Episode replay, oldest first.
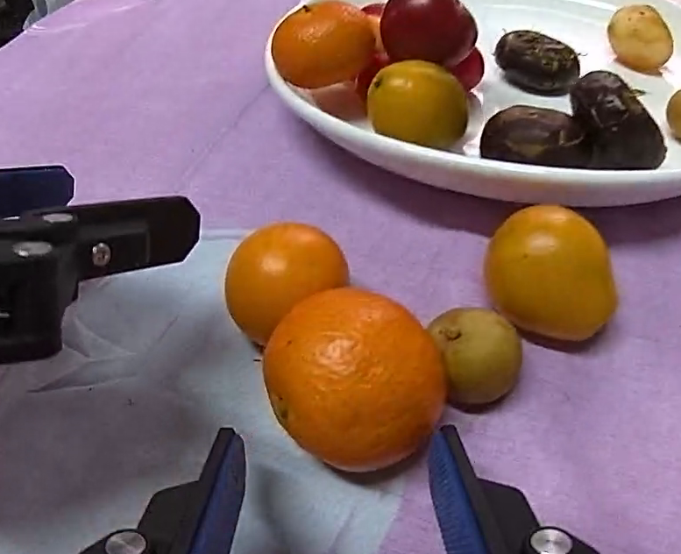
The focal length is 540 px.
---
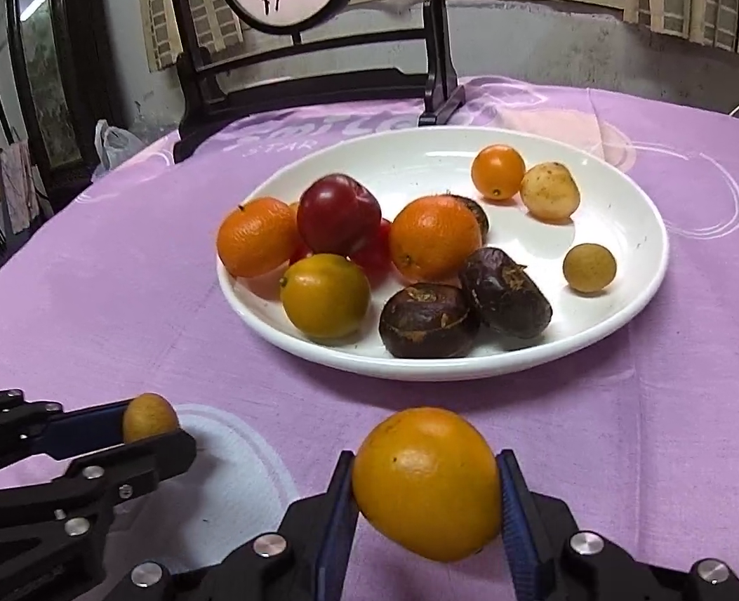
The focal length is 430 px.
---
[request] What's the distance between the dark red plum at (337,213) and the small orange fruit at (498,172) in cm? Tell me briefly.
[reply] 13.0 centimeters
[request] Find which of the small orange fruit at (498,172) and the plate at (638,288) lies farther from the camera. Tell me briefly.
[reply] The small orange fruit.
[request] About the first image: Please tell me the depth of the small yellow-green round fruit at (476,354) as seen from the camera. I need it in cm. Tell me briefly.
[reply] Estimated at 13.0 centimeters.
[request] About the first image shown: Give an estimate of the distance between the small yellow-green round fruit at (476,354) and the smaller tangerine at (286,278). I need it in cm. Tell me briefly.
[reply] approx 5.5 centimeters
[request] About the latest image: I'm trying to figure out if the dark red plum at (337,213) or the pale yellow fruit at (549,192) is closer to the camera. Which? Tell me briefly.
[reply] Should be the dark red plum.
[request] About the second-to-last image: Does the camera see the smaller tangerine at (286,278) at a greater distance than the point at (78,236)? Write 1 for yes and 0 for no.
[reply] 1
